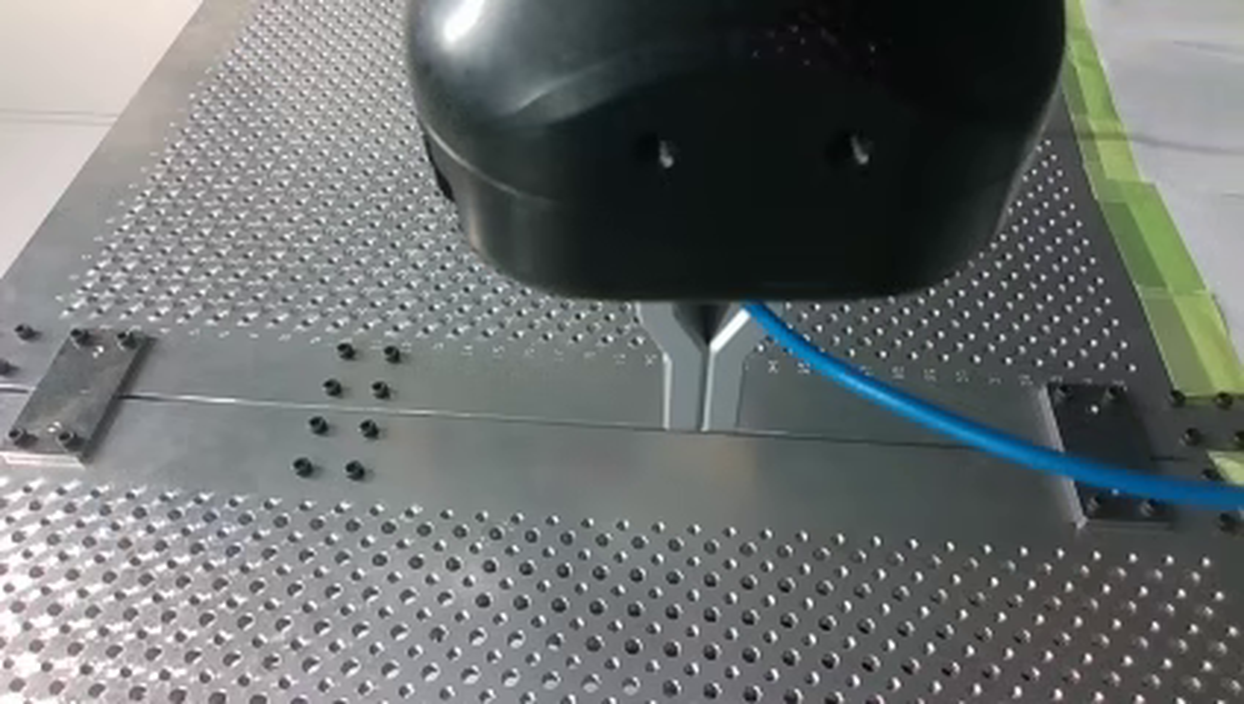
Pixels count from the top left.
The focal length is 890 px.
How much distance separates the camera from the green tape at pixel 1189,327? 60 cm
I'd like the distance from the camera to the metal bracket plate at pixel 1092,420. 55 cm
